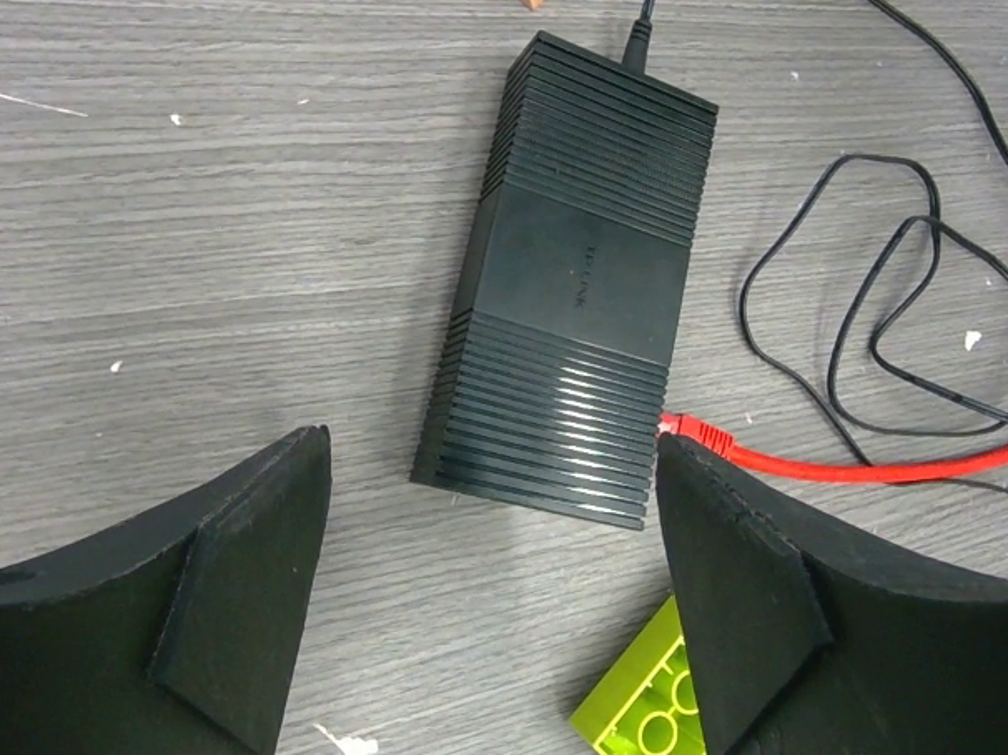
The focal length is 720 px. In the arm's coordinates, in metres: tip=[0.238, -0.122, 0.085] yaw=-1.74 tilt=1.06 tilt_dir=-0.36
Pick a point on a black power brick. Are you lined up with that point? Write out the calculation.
Black power brick: pixel (564, 315)
Spot straight below the gripper: (435, 452)
Offset right in the image ≈ 0.036 m
Offset up in the image ≈ 0.040 m
Image right, in the arm's axes = (cos(yaw), sin(yaw)) = (cos(-1.74), sin(-1.74)) = (-0.168, -0.986)
Image up, in the arm's axes = (-sin(yaw), cos(yaw)) = (0.986, -0.168)
Move = offset right × image right + offset up × image up = 0.036 × (-0.168, -0.986) + 0.040 × (0.986, -0.168) = (0.033, -0.042) m
Target = tip + move = (0.238, -0.122) + (0.033, -0.042) = (0.271, -0.164) m
Length of the move = √(0.033² + (-0.042)²) = 0.053 m
Lined up (within 0.02 m)? 0.053 ≥ 0.02, so no
